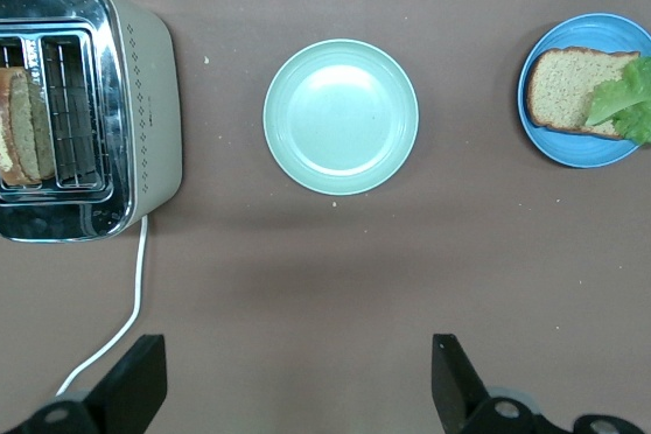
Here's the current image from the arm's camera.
1. How far are the pincers' tips from the toaster at <96, 51> in inches? Round it. Digits only.
14
